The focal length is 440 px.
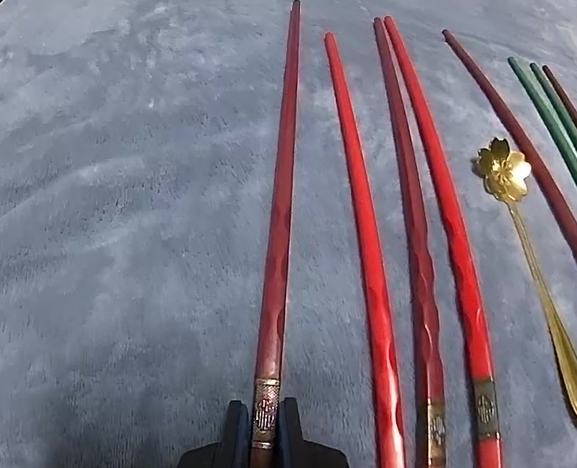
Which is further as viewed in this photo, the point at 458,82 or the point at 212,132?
the point at 458,82

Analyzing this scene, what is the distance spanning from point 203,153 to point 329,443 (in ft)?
0.364

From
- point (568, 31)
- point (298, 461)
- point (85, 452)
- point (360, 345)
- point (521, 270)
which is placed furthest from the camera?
point (568, 31)

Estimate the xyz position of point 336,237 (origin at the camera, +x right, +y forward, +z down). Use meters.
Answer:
(0.016, 0.149, 0.001)

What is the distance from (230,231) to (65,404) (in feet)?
0.251

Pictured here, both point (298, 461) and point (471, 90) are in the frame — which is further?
point (471, 90)

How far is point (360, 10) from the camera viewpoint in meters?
0.236

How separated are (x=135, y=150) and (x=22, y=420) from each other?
106mm

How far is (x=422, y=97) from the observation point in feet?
0.628

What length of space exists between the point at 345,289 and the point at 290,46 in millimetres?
132

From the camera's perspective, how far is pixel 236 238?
14.5 centimetres

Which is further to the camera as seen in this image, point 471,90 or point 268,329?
point 471,90

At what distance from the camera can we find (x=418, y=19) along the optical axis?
0.240 meters

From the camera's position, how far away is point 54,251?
0.446ft

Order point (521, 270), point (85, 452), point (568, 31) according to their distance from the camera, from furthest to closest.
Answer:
point (568, 31) > point (521, 270) > point (85, 452)

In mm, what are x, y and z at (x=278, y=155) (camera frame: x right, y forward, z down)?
(-4, 166, -30)

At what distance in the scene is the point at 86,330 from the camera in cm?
12.3

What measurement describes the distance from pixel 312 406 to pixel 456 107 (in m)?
0.153

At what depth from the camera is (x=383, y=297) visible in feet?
0.445

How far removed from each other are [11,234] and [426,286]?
14.6cm

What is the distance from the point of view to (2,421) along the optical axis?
105mm

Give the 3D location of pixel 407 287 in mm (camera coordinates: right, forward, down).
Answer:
(40, 142, 17)

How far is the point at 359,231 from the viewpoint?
14.9cm
